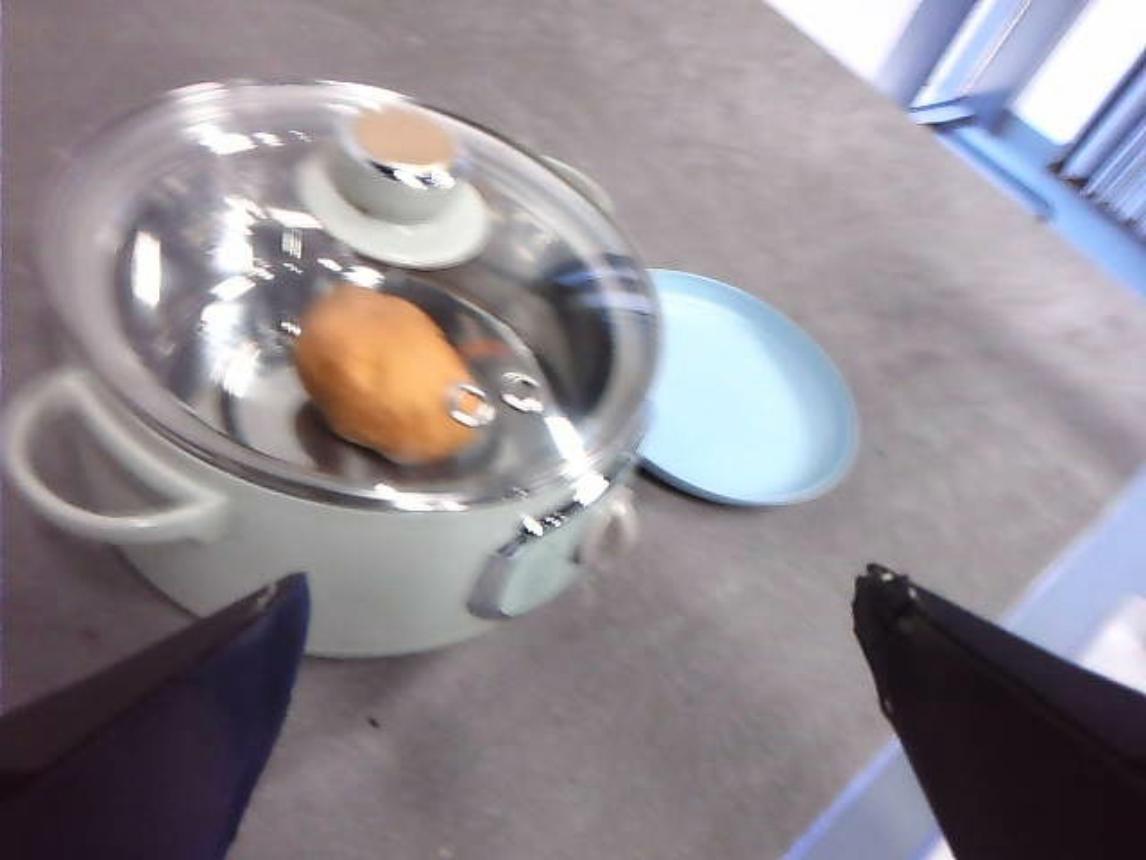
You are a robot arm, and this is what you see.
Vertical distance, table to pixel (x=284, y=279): 7.0 centimeters
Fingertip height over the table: 25.3 centimeters
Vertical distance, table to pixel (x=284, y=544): 10.7 centimeters
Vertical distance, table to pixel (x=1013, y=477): 0.0 centimeters
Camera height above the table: 36.7 centimeters
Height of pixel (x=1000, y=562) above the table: 0.0 centimeters
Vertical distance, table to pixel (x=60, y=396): 11.6 centimeters
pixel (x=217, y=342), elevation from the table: 5.6 centimeters
